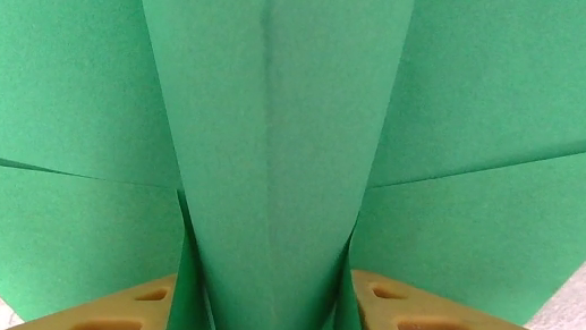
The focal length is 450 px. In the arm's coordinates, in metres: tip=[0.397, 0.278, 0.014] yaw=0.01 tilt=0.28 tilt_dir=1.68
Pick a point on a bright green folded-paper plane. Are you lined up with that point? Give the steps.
Bright green folded-paper plane: pixel (271, 32)
Where the gripper would land: (271, 292)
Offset right in the picture: about 0.002 m
Offset up in the picture: about 0.053 m
Picture right, in the arm's axes = (cos(yaw), sin(yaw)) = (cos(0.01), sin(0.01)) = (1.000, 0.010)
Picture up, in the arm's axes = (-sin(yaw), cos(yaw)) = (-0.010, 1.000)
Move = offset right * picture right + offset up * picture up = 0.002 * (1.000, 0.010) + 0.053 * (-0.010, 1.000) = (0.001, 0.053) m
Target = tip + move = (0.397, 0.278) + (0.001, 0.053) = (0.398, 0.331) m
Distance to move = sqrt(0.001^2 + 0.053^2) = 0.053 m
Lined up (within 0.02 m)? 0.053 >= 0.02, so no
